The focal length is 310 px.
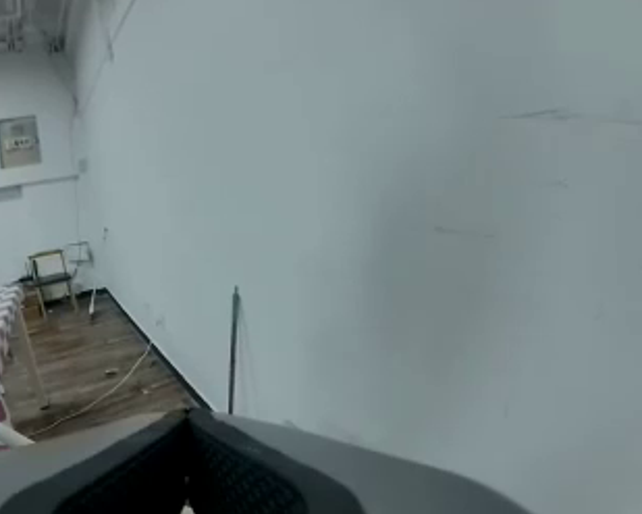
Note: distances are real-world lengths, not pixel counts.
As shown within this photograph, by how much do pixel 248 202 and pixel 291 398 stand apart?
23.02 inches

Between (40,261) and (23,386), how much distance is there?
166.0 centimetres

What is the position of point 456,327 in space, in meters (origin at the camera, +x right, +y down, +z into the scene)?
(0.232, 0.116, 0.555)

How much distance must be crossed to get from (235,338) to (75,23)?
3102 mm

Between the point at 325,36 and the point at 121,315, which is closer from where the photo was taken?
the point at 325,36

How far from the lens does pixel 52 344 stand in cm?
178.1

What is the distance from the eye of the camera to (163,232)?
1.35 meters

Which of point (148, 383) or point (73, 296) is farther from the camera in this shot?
point (73, 296)

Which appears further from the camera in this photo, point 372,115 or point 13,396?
point 13,396

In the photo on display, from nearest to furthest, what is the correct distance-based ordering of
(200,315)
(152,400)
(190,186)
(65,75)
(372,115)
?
1. (372,115)
2. (190,186)
3. (200,315)
4. (152,400)
5. (65,75)

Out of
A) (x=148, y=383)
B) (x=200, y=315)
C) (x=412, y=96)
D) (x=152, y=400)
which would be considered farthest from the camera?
(x=148, y=383)

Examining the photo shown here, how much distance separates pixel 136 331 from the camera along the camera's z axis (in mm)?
2125

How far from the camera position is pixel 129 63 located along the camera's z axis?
1256 millimetres

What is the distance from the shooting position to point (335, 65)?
59.1cm

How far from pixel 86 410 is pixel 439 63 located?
1944 millimetres

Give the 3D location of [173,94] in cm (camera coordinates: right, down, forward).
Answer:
(-51.7, -63.3, 102.6)

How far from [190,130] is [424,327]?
0.95 metres

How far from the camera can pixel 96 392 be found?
139.7 cm

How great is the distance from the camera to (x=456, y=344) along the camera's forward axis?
55.9 cm

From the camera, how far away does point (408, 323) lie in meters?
0.62

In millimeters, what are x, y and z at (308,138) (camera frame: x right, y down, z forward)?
(-17, -257, 682)

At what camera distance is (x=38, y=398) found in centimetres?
115.6

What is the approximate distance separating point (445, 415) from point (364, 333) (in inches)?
8.78
